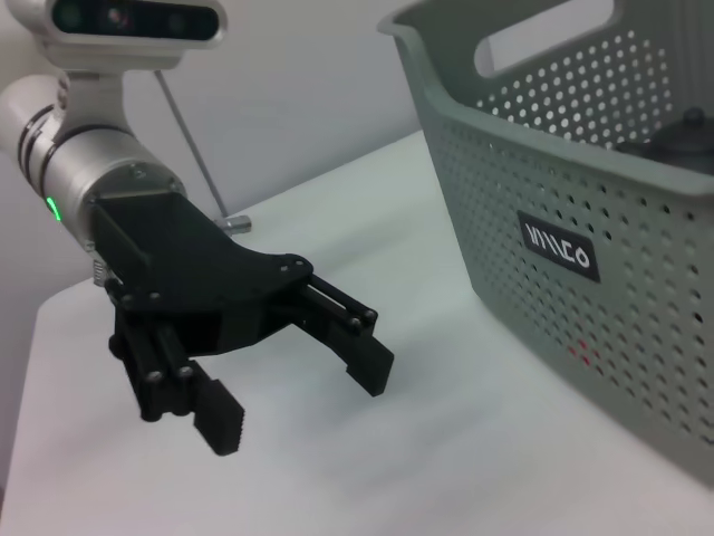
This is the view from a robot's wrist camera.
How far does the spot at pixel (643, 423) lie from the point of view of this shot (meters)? The camera is 0.30m from the spot at pixel (643, 423).
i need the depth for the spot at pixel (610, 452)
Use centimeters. Approximately 32cm.
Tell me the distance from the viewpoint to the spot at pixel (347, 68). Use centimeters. 77cm or so.
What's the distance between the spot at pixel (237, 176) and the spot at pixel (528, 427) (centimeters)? Just about 52cm.
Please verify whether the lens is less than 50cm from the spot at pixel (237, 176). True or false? False
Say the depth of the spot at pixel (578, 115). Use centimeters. About 48cm.
